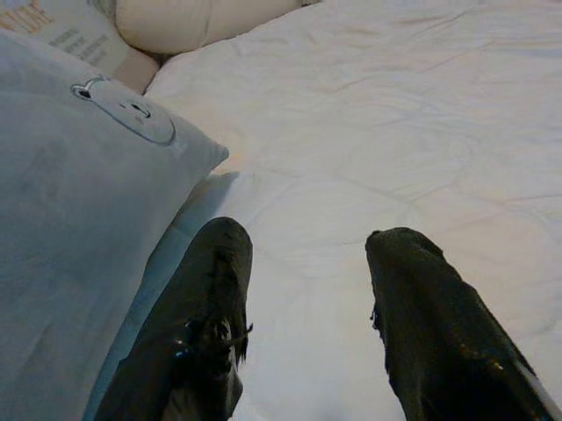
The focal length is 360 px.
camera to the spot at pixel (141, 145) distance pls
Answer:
280mm
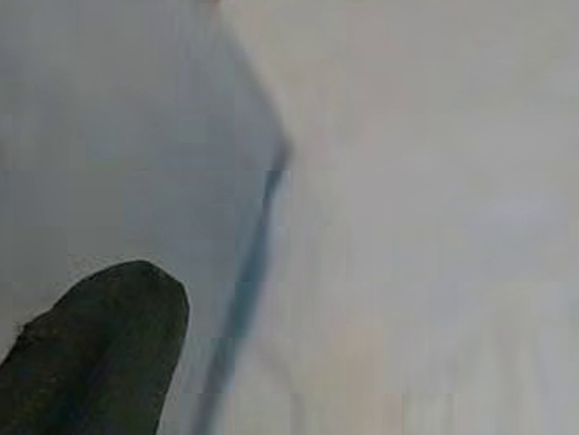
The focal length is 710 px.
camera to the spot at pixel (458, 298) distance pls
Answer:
350mm
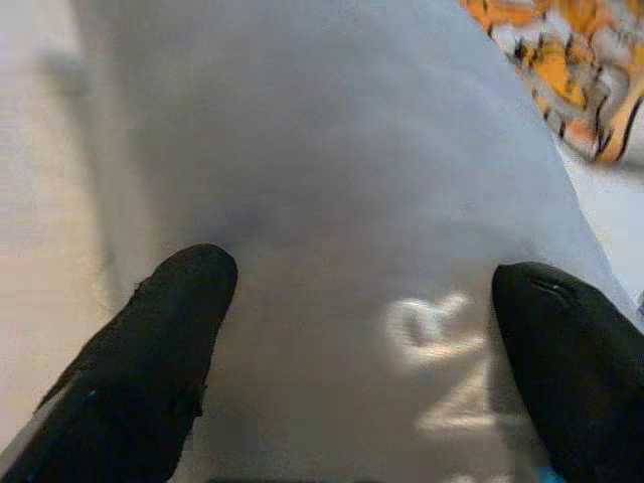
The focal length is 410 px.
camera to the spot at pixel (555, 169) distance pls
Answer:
135mm
